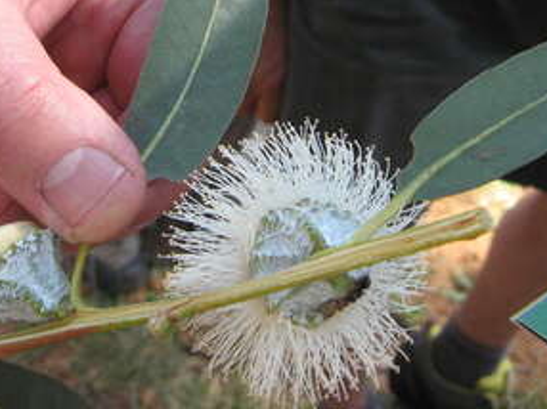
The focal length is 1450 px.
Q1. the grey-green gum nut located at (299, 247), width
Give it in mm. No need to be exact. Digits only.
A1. 24

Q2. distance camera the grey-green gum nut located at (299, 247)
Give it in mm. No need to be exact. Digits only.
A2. 287

